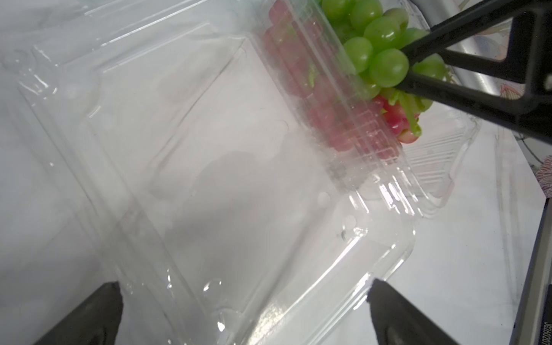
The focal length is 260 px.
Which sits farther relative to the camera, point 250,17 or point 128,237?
point 250,17

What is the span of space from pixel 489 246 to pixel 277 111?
0.287 m

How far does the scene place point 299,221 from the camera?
166 mm

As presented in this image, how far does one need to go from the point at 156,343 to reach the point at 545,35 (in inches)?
7.59

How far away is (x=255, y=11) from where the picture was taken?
0.601 ft

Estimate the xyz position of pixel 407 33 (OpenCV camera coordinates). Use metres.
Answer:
(0.079, -0.080, 0.161)

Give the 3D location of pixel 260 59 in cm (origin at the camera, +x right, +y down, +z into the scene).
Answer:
(-1.1, -7.5, 17.5)

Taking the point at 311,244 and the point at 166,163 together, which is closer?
the point at 166,163

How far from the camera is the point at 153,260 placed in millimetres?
113

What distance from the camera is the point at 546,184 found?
1.707ft

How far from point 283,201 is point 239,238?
37mm

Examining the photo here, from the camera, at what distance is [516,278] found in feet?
1.079

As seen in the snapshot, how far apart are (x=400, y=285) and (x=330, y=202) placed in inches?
3.32

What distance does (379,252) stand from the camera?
0.204 metres

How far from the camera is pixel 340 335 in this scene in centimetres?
16.6

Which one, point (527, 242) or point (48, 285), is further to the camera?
point (527, 242)

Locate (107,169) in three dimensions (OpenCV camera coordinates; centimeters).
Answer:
(-7.6, -0.1, 10.7)

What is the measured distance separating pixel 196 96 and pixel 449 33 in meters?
0.131

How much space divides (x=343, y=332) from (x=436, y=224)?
14.7 centimetres

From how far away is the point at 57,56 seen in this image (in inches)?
4.05

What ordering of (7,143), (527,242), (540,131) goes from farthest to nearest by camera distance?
(527,242)
(540,131)
(7,143)

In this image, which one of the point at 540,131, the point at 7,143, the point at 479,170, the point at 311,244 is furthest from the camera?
the point at 479,170

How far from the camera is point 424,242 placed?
0.241 metres
